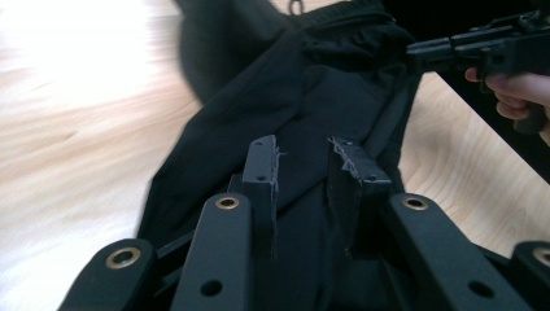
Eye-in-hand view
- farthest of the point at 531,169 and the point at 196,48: The point at 531,169
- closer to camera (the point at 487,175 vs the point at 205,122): The point at 205,122
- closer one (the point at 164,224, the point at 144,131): The point at 164,224
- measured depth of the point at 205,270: 2.0 inches
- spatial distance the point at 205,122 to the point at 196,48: 3.8 inches
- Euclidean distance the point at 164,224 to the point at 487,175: 15.3 inches
